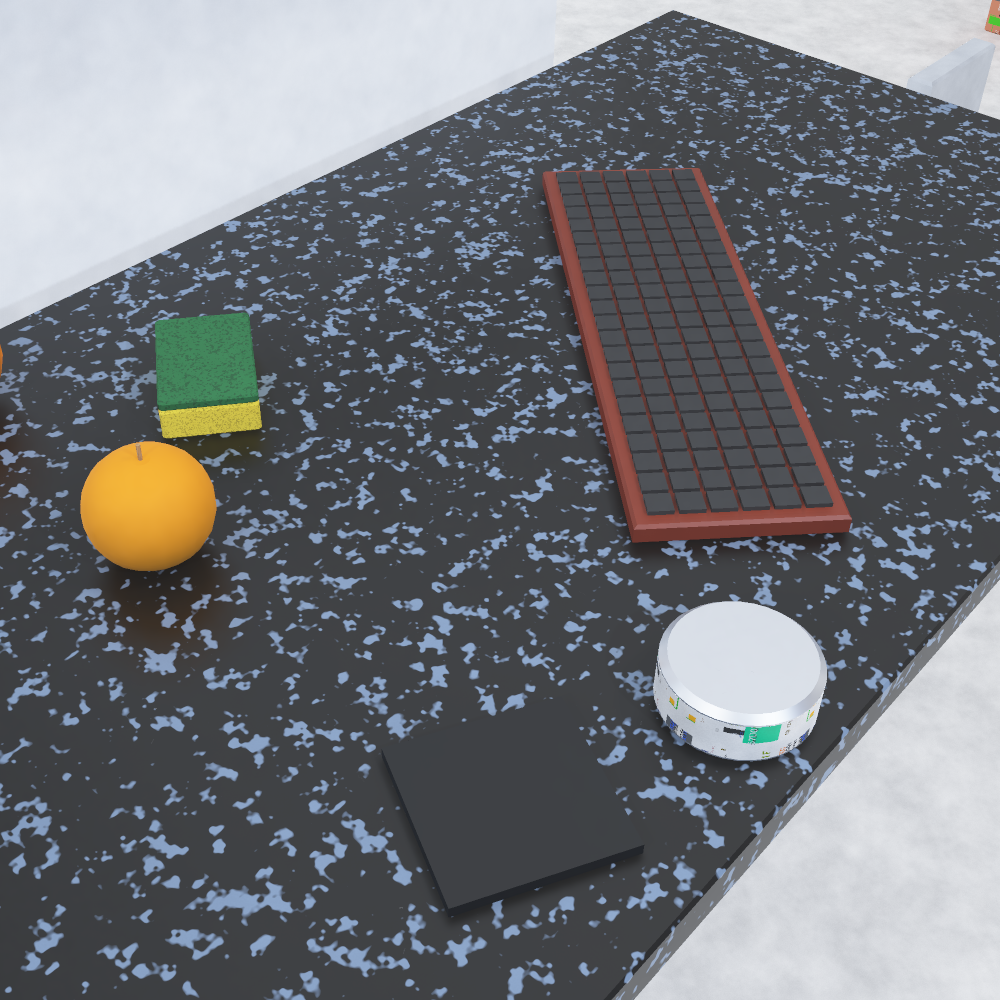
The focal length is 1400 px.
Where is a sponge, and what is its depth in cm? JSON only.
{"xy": [206, 376], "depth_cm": 88.3}
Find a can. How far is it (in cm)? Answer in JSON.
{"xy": [739, 680], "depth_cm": 69.1}
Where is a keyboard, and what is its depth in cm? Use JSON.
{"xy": [685, 363], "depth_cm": 92.8}
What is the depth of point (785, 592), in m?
0.790
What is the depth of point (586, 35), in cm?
341.7
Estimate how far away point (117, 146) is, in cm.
117.5
